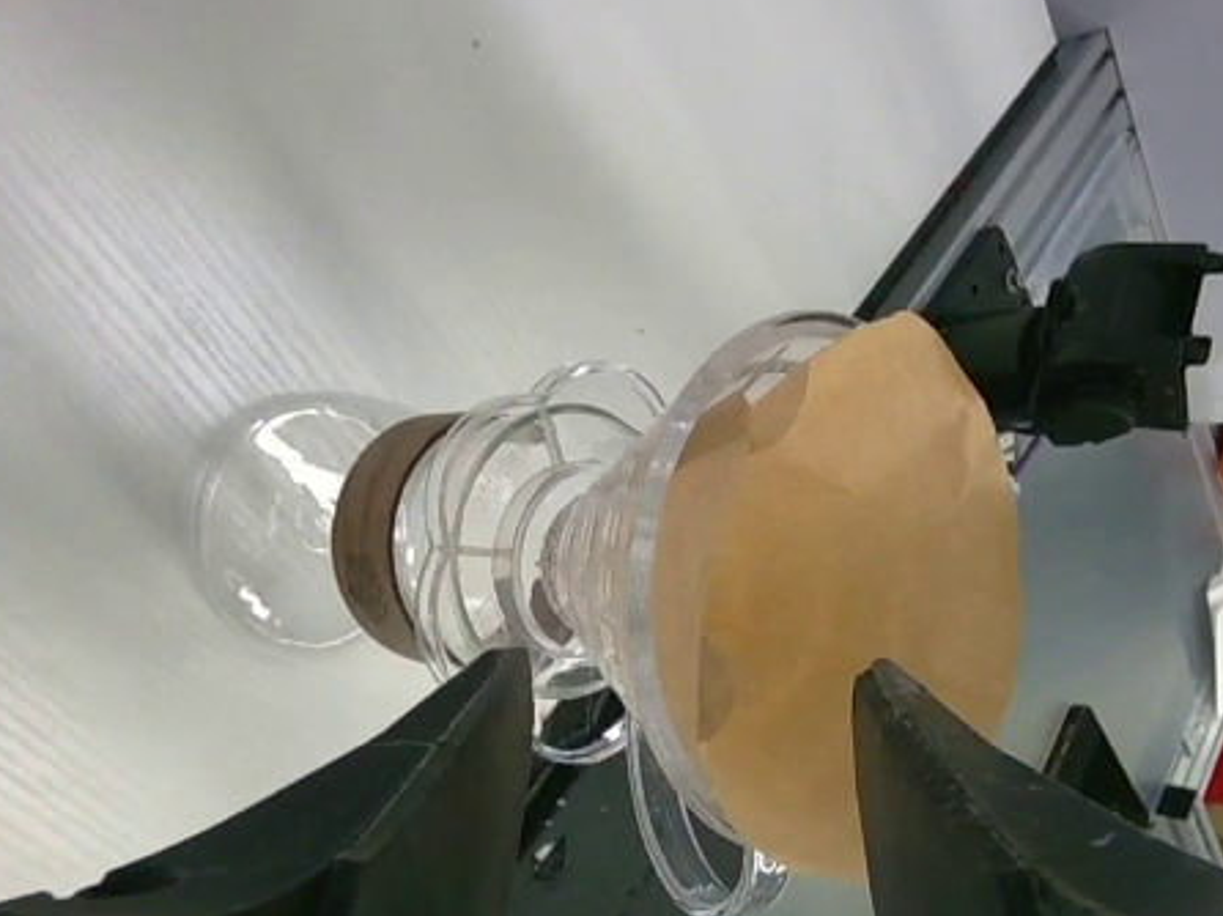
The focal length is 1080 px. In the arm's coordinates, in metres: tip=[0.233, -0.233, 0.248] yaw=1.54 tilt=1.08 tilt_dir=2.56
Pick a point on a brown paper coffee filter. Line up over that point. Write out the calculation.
Brown paper coffee filter: at (840, 519)
Spot straight below the gripper: (146, 608)
Offset right in the image ≈ 0.044 m
Offset up in the image ≈ 0.023 m
Image right, in the arm's axes = (cos(yaw), sin(yaw)) = (cos(1.54), sin(1.54)) = (0.031, 1.000)
Image up, in the arm's axes = (-sin(yaw), cos(yaw)) = (-1.000, 0.031)
Move = offset right · image right + offset up · image up = 0.044 · (0.031, 1.000) + 0.023 · (-1.000, 0.031) = (-0.022, 0.045) m
New position = tip + move = (0.233, -0.233) + (-0.022, 0.045) = (0.211, -0.188) m
Distance to move = √((-0.022)² + 0.045²) = 0.050 m
Lined up to begin with (within 0.02 m)? 0.050 ≥ 0.02, so no
